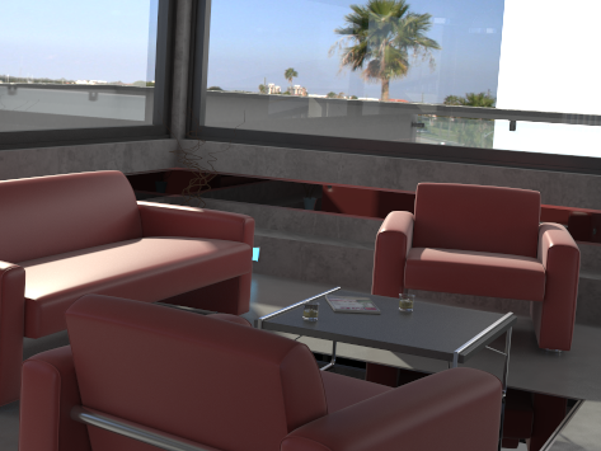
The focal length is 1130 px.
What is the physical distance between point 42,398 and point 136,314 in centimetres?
46

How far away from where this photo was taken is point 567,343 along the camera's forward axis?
685 centimetres

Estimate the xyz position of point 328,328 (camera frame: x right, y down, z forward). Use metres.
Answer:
(0.12, 0.47, 5.25)

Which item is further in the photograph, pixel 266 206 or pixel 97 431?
pixel 266 206

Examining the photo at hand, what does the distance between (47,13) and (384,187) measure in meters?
2.88

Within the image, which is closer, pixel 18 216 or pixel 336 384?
pixel 336 384

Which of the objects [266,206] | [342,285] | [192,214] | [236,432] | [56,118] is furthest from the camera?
[266,206]

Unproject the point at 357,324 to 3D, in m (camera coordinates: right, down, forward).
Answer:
(0.26, 0.47, 5.38)

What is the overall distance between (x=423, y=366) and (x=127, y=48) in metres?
3.86

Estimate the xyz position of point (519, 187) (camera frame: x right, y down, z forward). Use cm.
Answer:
(157, -28, 839)

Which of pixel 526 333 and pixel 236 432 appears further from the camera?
pixel 526 333

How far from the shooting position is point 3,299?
15.9 feet

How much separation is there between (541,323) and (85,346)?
4.07 metres

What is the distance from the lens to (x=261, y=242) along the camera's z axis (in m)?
8.82

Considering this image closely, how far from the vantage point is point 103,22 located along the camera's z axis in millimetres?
8471

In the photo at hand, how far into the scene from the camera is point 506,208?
7.59m

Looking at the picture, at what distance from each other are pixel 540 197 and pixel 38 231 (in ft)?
11.0

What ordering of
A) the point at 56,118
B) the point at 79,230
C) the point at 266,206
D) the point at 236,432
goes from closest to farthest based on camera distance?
the point at 236,432
the point at 79,230
the point at 56,118
the point at 266,206

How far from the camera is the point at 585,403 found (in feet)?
19.4

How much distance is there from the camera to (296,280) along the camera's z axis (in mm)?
8693

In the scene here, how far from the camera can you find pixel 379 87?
29.3ft

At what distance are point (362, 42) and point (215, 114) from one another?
56.0 inches

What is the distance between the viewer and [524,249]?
7.53m
